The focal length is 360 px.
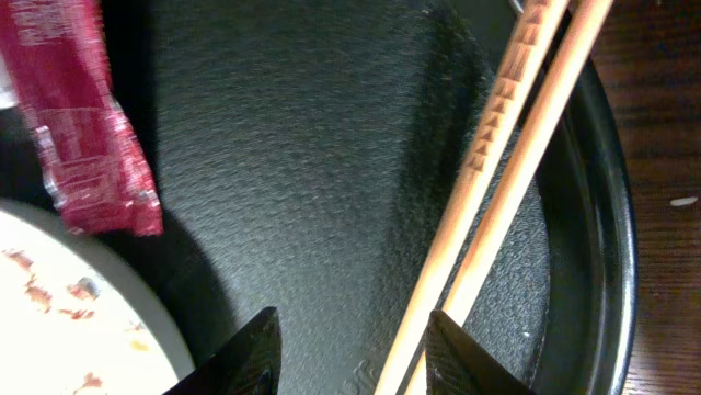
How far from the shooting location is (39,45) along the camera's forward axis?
0.11m

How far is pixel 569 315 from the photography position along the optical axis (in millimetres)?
117

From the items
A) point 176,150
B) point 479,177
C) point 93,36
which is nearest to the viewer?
point 479,177

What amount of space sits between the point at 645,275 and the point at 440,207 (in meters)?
0.07

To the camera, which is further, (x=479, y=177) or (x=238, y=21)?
(x=238, y=21)

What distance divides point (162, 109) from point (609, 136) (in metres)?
0.14

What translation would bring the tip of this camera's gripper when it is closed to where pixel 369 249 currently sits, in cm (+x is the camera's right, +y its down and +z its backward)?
(0.8, -1.5, -3.6)

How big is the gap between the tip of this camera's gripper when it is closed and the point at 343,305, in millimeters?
47

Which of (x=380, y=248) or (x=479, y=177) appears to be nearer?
(x=479, y=177)

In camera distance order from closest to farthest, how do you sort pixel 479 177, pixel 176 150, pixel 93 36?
pixel 479 177 < pixel 93 36 < pixel 176 150

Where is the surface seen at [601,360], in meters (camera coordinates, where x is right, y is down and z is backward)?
(0.078, 0.050, -0.107)

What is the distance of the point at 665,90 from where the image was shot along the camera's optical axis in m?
0.10

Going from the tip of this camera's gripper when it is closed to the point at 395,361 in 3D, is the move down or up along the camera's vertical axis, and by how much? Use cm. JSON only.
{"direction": "down", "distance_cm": 2.2}

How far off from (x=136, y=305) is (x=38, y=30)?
0.10 m

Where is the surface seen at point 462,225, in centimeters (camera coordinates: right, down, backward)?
(3.1, 0.8, -9.6)

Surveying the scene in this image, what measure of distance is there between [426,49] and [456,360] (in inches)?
3.28

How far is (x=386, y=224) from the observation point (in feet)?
0.41

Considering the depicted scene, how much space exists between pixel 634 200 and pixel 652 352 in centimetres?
5.7

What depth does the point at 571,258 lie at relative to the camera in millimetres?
112

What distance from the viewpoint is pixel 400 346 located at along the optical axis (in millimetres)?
119

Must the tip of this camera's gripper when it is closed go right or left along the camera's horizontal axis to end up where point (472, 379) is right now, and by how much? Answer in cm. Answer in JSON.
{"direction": "right", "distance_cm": 2.2}

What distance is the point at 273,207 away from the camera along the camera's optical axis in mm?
133

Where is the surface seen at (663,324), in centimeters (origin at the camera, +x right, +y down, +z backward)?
(10.6, 4.3, -11.8)

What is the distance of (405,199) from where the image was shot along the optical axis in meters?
0.12

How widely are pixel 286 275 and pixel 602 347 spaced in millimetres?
109

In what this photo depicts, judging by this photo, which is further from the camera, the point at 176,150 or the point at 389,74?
the point at 176,150

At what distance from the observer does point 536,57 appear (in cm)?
7.7
